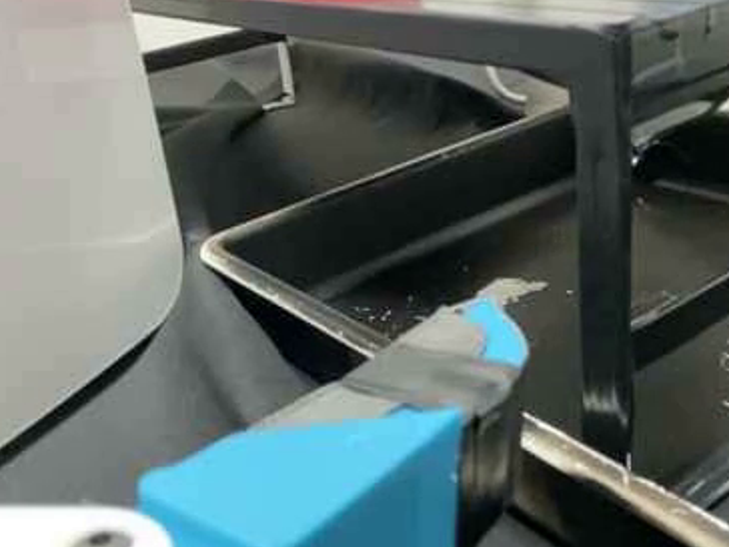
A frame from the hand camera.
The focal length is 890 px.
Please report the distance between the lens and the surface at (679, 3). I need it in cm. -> Estimated at 21.1 cm.
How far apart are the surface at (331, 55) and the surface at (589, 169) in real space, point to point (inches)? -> 22.5 in
